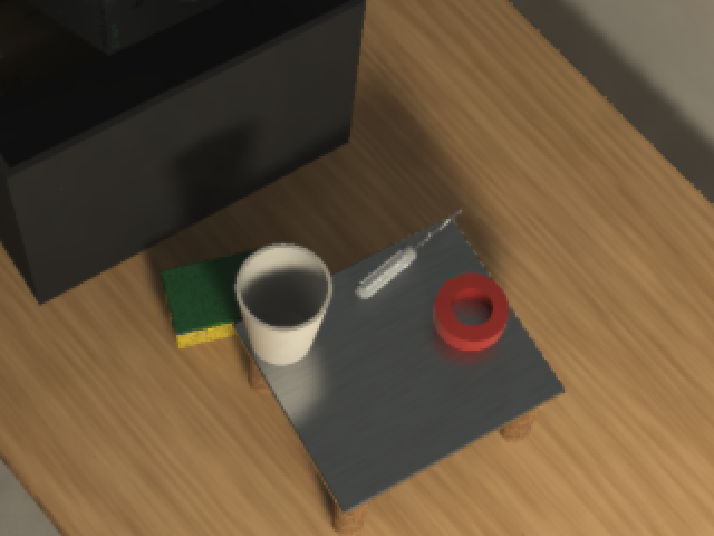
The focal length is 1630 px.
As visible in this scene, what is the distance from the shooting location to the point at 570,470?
52.13 inches

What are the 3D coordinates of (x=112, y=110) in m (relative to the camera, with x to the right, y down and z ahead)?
(-0.212, -0.137, 1.434)

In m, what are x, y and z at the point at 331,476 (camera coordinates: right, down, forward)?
(-0.018, 0.153, 1.204)

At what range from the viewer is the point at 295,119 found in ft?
4.399

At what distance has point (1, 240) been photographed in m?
1.365

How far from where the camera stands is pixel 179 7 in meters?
1.348

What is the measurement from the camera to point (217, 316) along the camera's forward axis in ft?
4.350

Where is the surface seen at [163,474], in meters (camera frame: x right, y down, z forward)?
(-0.151, 0.162, 1.302)

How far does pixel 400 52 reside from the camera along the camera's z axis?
1.483m

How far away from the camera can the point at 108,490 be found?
4.247 ft

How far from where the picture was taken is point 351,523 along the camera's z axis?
125.7cm

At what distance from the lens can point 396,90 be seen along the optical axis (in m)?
1.466
